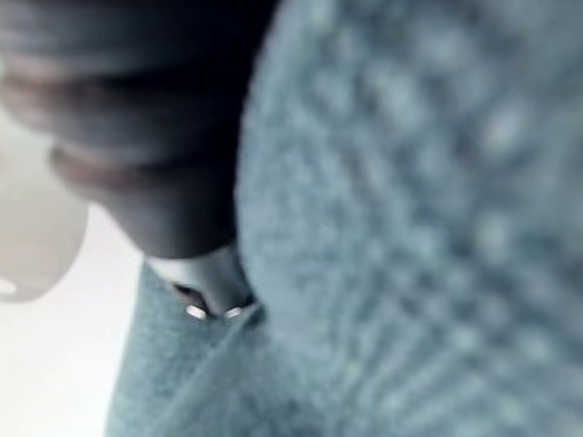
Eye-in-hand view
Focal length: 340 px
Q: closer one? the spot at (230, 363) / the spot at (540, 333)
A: spot at (540, 333)
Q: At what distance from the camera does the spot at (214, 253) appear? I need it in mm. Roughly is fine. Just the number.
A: 68
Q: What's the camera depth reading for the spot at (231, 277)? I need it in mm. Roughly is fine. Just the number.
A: 71
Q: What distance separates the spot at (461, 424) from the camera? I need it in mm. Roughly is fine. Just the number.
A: 41
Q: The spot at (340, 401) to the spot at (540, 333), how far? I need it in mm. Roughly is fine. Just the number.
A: 30
